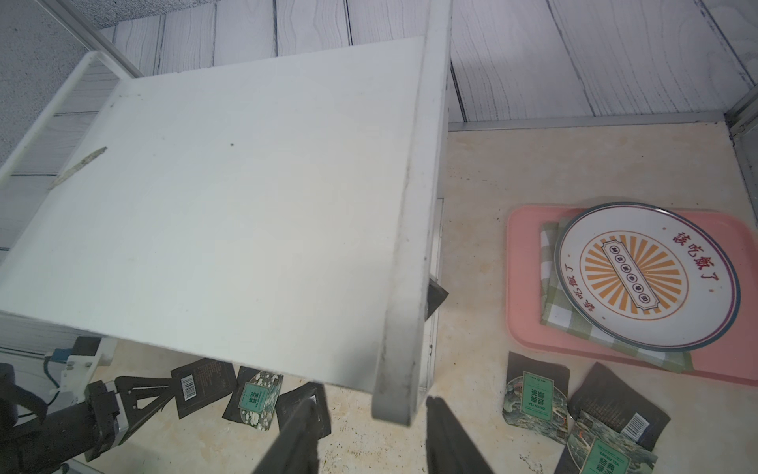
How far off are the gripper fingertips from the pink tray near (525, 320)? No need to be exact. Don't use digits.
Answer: Fifteen inches.
